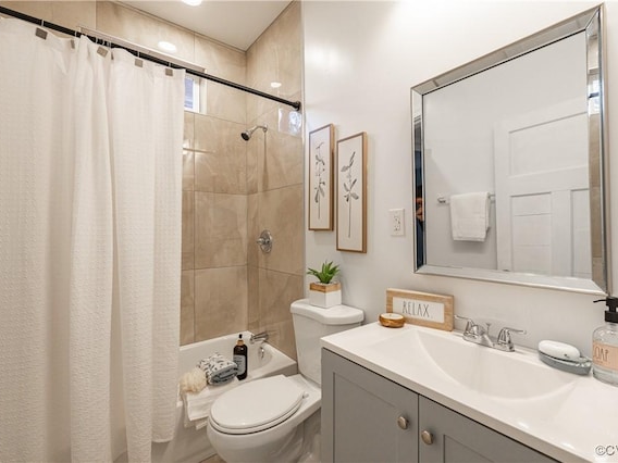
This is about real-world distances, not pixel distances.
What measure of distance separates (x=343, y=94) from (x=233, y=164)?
1.09m

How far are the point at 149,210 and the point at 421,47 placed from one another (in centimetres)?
131

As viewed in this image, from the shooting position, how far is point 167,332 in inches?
54.4

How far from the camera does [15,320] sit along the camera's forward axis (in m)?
1.13

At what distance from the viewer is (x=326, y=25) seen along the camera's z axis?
5.31ft

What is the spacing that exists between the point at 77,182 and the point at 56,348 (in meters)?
0.68

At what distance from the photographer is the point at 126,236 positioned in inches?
49.8

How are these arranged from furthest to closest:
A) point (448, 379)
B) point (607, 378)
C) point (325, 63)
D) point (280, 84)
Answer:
1. point (280, 84)
2. point (325, 63)
3. point (448, 379)
4. point (607, 378)

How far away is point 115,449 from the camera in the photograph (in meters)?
1.36

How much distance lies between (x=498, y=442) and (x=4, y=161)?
1.72 m

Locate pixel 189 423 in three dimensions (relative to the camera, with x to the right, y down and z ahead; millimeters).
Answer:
(-576, 933, 1465)

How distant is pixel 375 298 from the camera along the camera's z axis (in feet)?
4.40

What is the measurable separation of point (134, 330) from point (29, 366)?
352mm

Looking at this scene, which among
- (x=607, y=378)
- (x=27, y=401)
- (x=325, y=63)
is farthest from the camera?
(x=325, y=63)

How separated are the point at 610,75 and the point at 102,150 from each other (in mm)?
1673

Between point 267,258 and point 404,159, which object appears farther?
point 267,258

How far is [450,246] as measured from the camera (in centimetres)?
109

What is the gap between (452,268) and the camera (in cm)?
107

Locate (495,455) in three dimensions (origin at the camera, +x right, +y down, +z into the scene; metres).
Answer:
(0.37, 0.44, 0.58)

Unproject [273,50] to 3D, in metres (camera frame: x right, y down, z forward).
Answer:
(-0.24, -1.25, 2.07)

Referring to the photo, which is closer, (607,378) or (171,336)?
(607,378)

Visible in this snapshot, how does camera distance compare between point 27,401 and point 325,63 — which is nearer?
point 27,401

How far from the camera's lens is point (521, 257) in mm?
916
